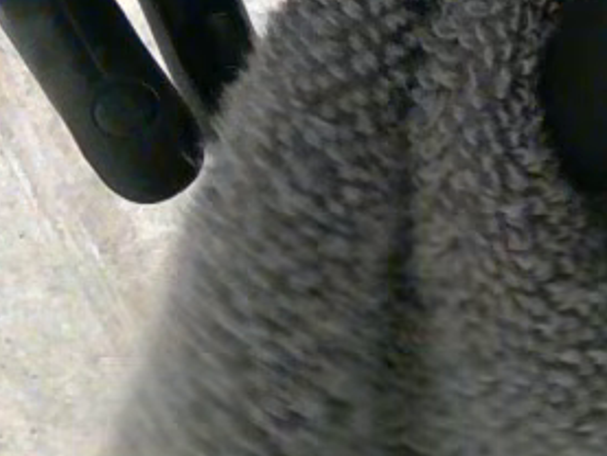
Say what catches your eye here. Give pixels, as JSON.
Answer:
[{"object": "towel", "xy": [454, 419]}]

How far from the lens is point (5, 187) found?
65.2 cm

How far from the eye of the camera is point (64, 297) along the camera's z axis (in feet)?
2.113

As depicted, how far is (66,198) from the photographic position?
66.6 cm

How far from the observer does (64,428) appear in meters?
0.616
